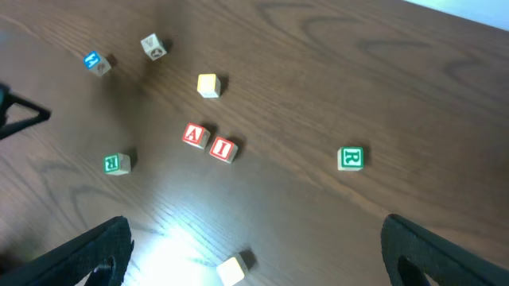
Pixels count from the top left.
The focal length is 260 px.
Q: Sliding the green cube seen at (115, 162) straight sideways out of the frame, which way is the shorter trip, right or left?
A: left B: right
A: A: left
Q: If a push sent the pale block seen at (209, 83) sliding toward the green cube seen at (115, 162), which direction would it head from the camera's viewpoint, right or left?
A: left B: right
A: A: left
